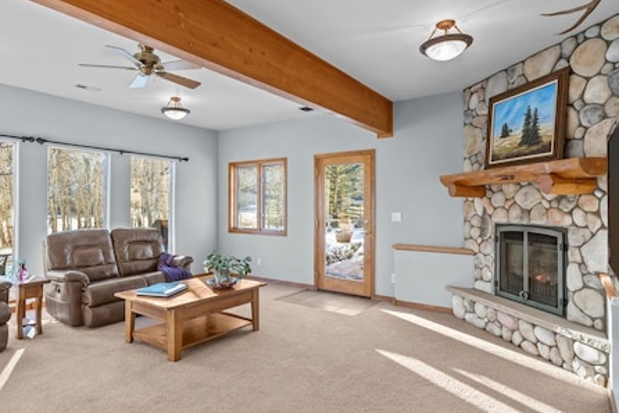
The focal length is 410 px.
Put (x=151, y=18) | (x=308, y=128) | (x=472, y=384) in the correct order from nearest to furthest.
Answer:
(x=151, y=18), (x=472, y=384), (x=308, y=128)

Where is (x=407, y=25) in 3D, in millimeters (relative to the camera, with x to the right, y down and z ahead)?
(738, -1390, 3241)

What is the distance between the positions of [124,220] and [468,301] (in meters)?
4.78

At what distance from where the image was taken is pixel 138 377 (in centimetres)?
300

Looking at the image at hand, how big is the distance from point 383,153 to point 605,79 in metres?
2.75

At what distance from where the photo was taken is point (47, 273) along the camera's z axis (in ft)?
13.9

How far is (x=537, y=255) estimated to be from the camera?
4.05 meters

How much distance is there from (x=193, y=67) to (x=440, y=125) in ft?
11.0

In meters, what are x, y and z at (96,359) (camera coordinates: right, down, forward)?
(-1.80, 1.29, 3.30)

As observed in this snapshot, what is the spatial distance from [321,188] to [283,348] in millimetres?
3139

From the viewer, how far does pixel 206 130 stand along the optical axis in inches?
289

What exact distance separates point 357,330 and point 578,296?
195 centimetres

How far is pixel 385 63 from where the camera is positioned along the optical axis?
4.09 metres

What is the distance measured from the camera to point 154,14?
92.0 inches

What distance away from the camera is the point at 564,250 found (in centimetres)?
373

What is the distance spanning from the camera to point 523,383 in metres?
3.23

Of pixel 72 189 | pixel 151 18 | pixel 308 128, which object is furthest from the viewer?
pixel 308 128

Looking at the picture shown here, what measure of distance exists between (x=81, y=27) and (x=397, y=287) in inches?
180

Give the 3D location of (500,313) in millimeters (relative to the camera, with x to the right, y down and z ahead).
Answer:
(1858, 1055, 4259)

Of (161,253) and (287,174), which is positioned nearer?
(161,253)

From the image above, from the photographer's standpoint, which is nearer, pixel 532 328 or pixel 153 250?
pixel 532 328

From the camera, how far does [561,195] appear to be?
3.69 meters

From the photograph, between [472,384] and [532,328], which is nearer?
[472,384]
